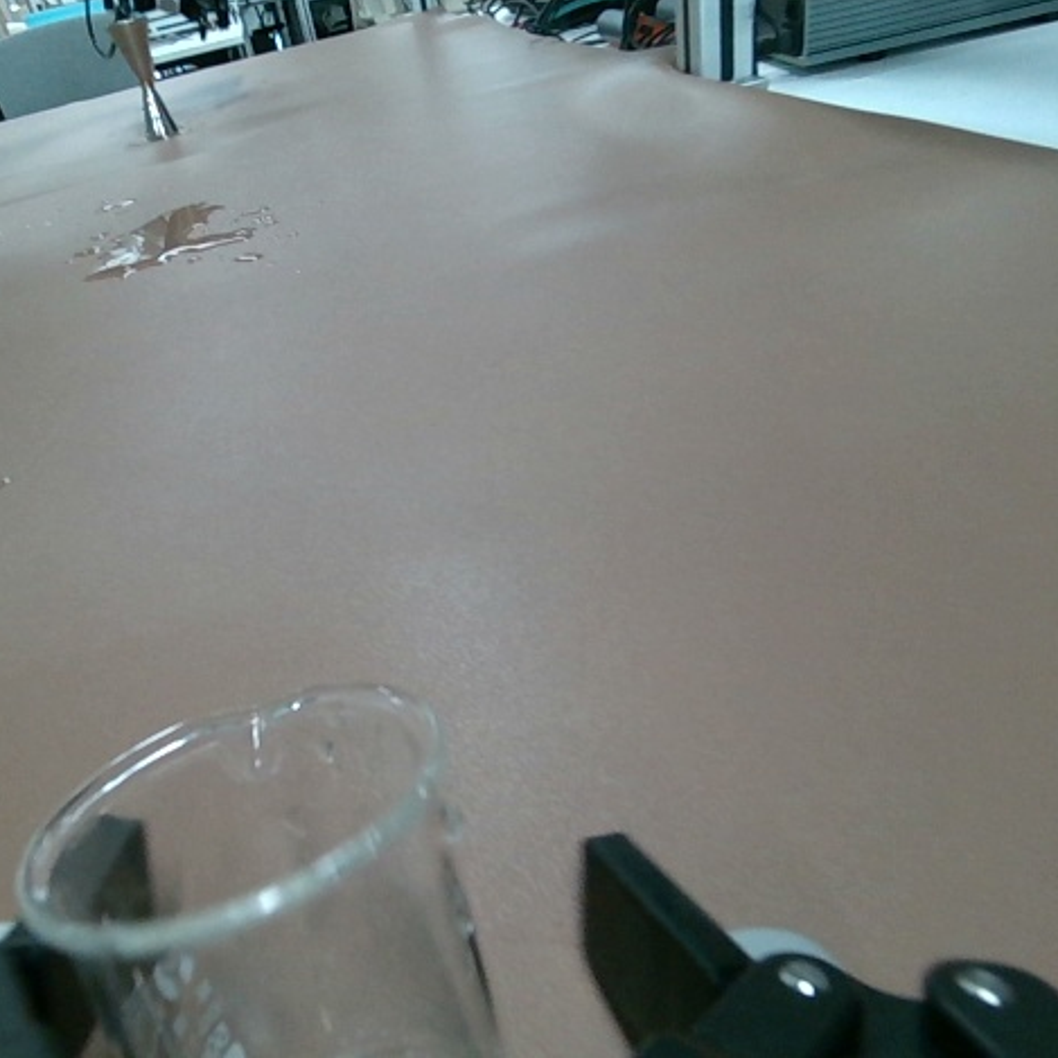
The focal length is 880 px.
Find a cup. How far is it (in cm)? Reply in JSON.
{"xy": [237, 946], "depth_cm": 11.7}
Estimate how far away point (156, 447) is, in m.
0.327
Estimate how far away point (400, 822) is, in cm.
14.4
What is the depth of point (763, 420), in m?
0.259
